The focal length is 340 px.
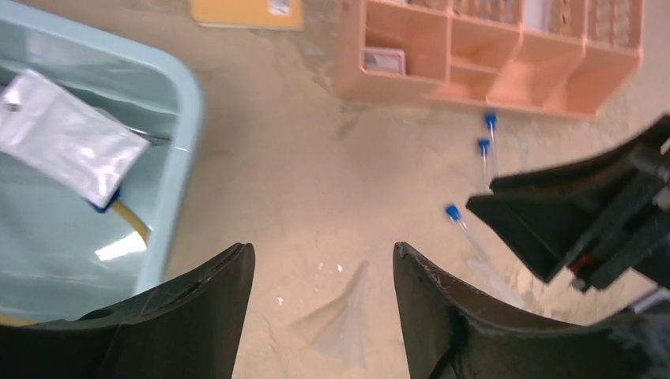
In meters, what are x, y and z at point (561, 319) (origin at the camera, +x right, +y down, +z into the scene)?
(0.298, 0.171, 0.452)

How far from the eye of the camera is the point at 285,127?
0.351 meters

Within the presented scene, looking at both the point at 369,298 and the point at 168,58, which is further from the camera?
the point at 369,298

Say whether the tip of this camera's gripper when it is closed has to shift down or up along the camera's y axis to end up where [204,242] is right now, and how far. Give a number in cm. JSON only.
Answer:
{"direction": "down", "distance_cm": 2.4}

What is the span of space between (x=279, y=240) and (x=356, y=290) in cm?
10.3

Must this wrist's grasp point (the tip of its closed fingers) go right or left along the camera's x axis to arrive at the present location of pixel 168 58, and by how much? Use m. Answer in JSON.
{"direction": "left", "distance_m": 0.088}

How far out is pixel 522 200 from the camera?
0.750ft

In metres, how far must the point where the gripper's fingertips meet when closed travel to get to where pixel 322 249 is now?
0.220

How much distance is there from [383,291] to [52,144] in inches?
12.98

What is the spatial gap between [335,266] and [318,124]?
154mm

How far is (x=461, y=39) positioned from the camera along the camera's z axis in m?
0.344

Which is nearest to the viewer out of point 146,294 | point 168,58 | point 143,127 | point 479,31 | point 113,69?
point 146,294

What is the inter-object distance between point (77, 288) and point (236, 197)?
0.520ft

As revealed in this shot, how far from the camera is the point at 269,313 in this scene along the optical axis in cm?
35.1

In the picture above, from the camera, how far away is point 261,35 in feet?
1.123

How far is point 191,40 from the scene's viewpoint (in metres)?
0.324

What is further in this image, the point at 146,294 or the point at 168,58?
the point at 168,58

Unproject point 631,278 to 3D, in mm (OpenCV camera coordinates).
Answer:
(429, 126, 493)

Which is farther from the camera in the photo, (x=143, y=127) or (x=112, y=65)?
(x=143, y=127)

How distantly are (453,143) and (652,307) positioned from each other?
0.414m

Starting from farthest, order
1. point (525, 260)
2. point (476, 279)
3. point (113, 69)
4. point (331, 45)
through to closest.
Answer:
point (476, 279)
point (331, 45)
point (525, 260)
point (113, 69)

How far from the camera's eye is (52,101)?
0.246m

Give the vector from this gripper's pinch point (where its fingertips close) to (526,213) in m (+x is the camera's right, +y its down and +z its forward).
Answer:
(0.135, -0.011, 0.081)

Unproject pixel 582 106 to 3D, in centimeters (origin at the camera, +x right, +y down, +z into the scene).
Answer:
(31.0, -11.0, 42.9)

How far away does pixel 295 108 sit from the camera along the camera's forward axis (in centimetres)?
35.3

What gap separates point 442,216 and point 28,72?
398 millimetres

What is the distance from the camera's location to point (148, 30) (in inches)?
12.37
